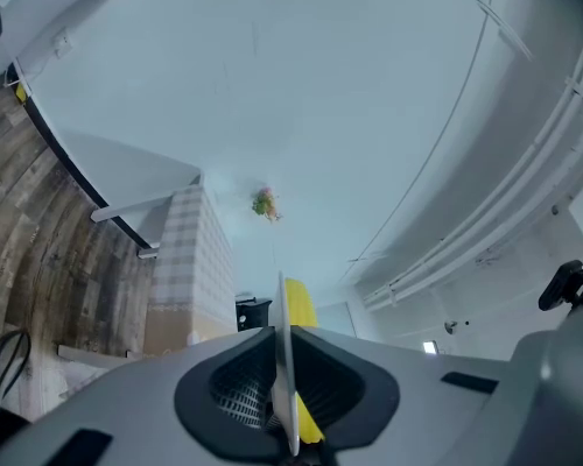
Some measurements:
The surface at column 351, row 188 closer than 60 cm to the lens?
no

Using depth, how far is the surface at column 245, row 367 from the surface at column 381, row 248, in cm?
214.4 cm

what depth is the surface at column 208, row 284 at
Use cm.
61.8 cm

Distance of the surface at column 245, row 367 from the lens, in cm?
7.2 cm

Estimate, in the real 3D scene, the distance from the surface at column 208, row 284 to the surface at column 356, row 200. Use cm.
102.4 cm

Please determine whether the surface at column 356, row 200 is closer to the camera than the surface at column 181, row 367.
no

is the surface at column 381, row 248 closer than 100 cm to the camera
no

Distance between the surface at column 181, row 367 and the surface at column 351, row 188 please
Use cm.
113.9 cm

